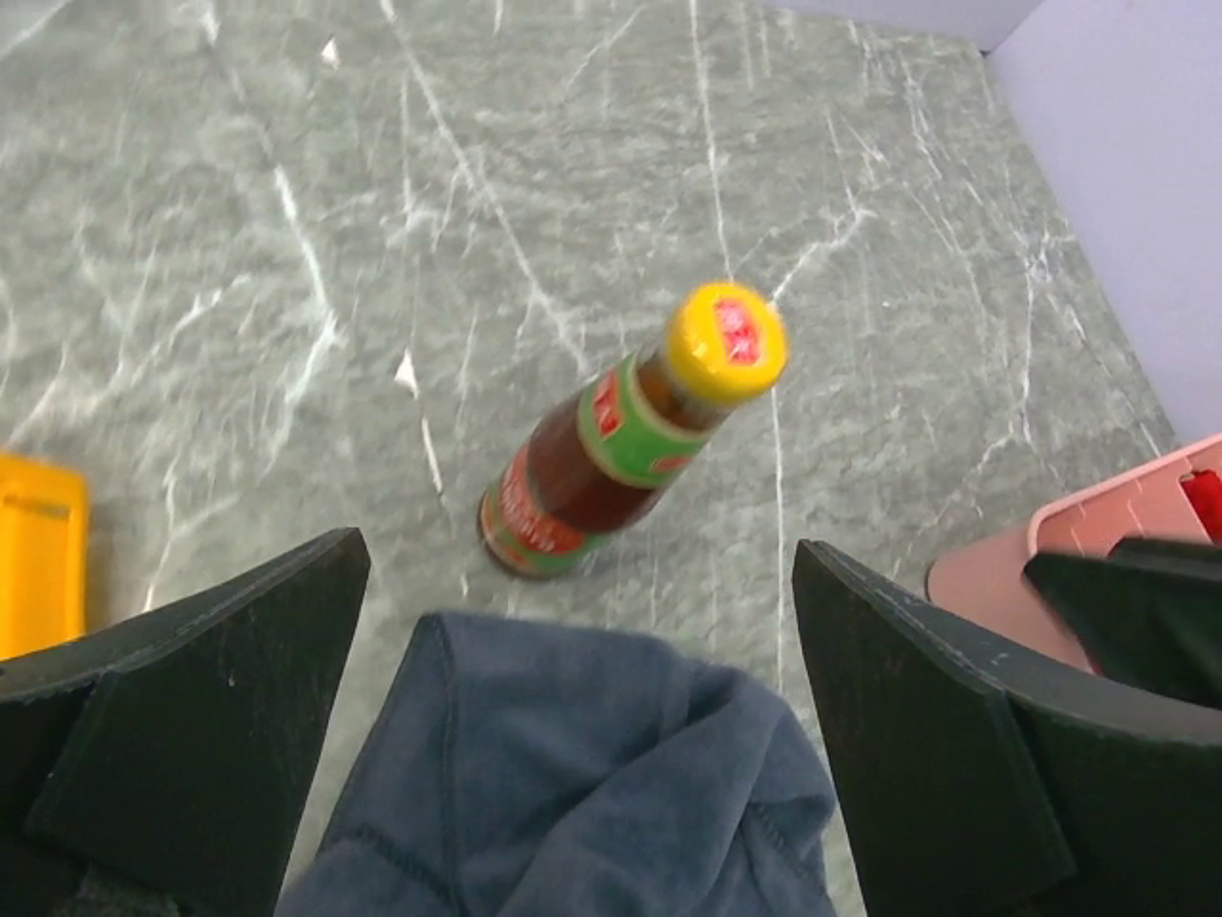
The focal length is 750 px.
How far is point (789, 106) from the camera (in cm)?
55.2
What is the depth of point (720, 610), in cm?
38.2
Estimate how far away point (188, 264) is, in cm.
33.7
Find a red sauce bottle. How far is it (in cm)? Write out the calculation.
Position in the image: (608, 449)
Edges: (586, 386), (675, 475)
Span in pixels = √((675 − 586)² + (475 − 386)²) = 126 px
Actual span ≈ 4.1 cm
Distance from the camera = focal length × actual span / span in pixels = 750 × 4.1 / 126 = 24.4 cm
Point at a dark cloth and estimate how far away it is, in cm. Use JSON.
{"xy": [548, 772], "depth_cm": 31.3}
